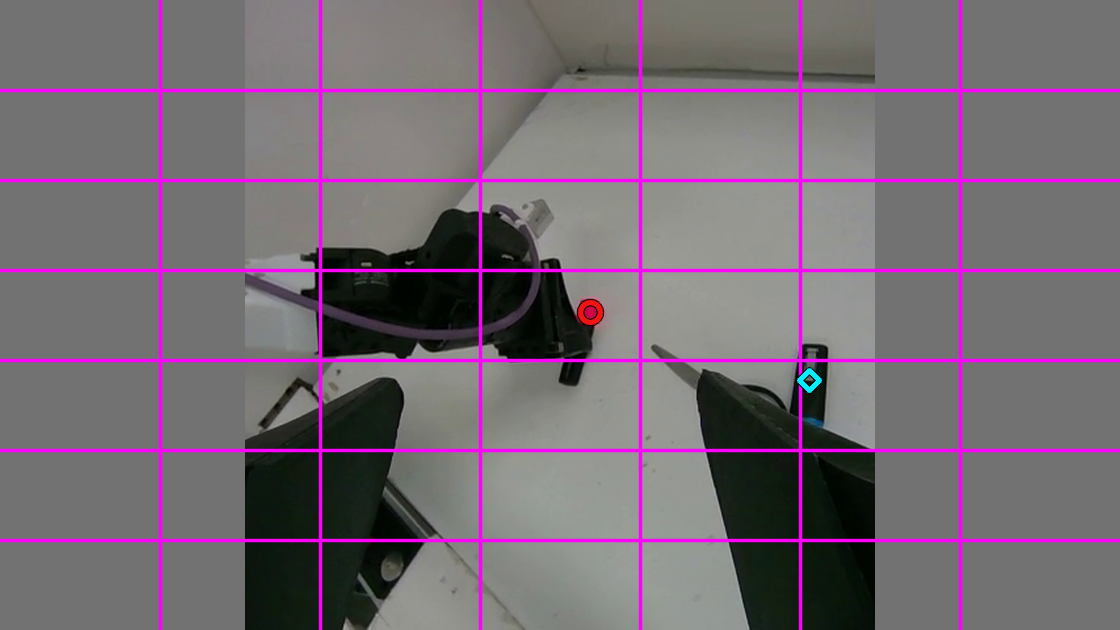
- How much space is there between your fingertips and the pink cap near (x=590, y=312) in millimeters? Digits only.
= 446
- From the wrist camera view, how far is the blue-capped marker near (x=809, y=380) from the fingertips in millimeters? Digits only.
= 368
